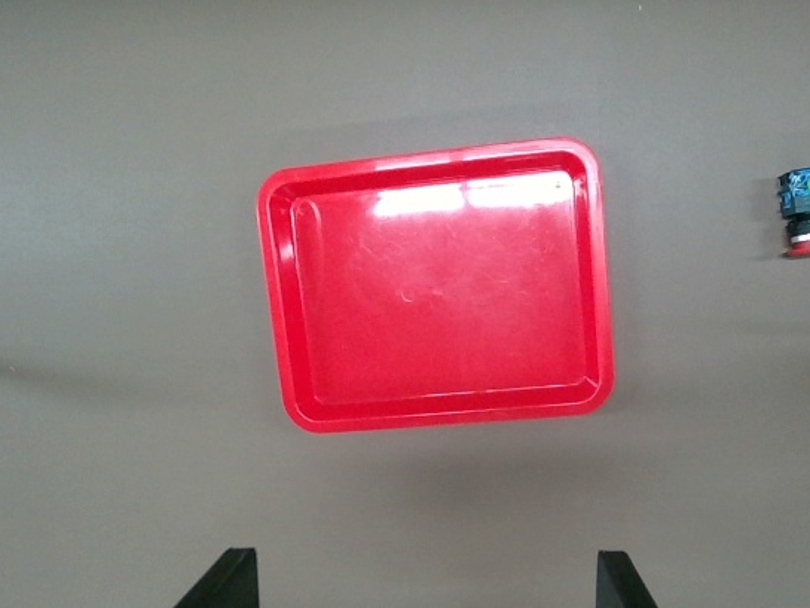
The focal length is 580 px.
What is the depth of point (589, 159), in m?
0.532
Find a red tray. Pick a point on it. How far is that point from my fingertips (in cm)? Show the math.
Where the fingertips would meet: pixel (429, 563), depth ~ 16.4 cm
Red tray: pixel (431, 302), depth ~ 58.9 cm
Ahead = object depth - fingertip depth = 58.9 - 16.4 = 42.5 cm
Right of the fingertips ~ -2.4 cm
Down from the fingertips ~ -10.6 cm
Total distance = sqrt(ahead**2 + right**2 + down**2) = sqrt(42.5**2 + (-2.4)**2 + (-10.6)**2) = 43.9 cm
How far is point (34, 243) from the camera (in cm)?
61.6
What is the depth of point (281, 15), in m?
0.564
